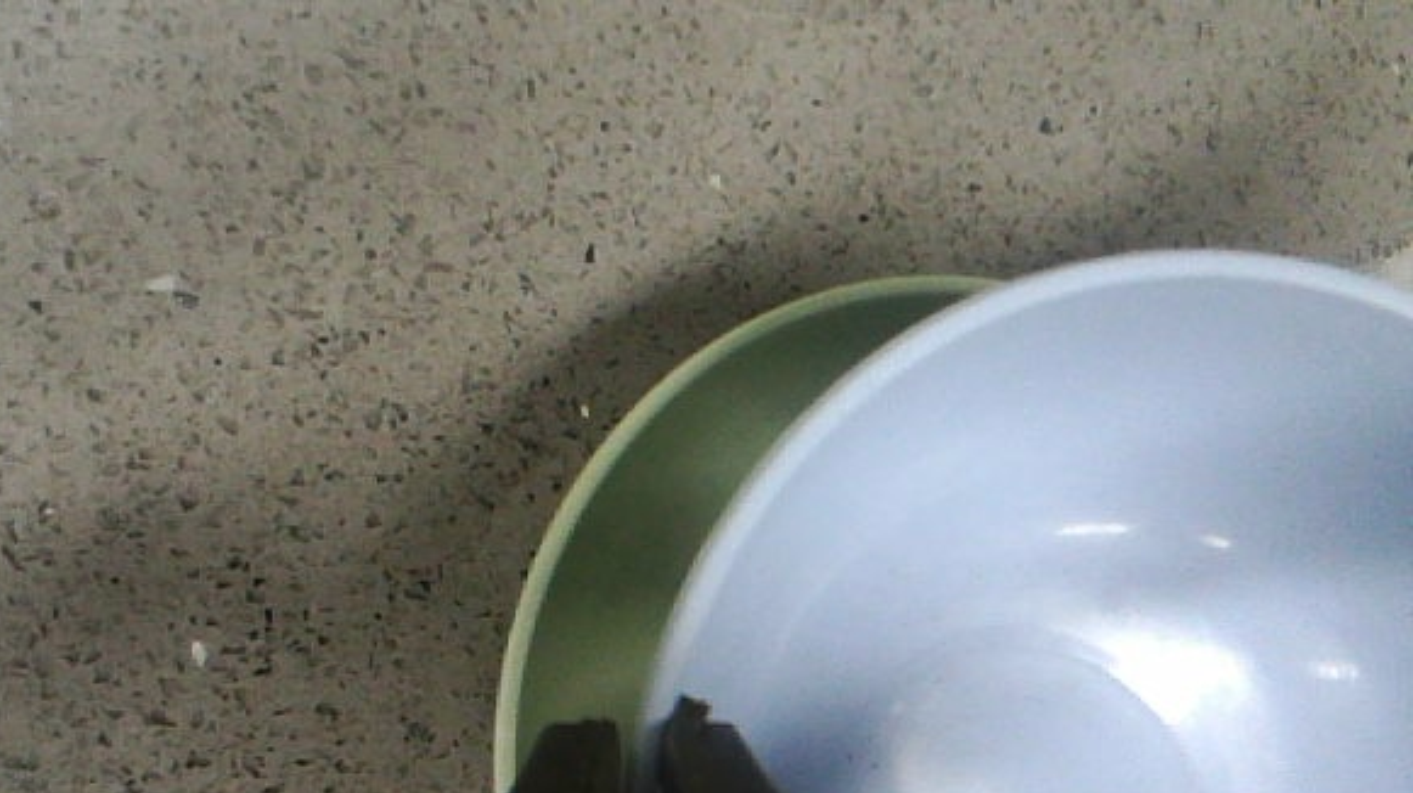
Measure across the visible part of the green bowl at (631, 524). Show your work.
True span ≈ 7.7 cm
Edges: (495, 751), (855, 285)
Span in pixels = sqrt((855 - 495)^2 + (751 - 285)^2) = 589 px
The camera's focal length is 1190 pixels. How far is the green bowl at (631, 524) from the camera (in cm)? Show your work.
Depth = focal length * true span / span in pixels = 1190 * 7.7 / 589 = 15.6 cm
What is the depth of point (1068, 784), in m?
0.165
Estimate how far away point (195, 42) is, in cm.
20.4
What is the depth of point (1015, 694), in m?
0.165
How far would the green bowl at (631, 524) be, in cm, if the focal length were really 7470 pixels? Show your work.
Depth = focal length * true span / span in pixels = 7470 * 7.7 / 589 = 97.7 cm
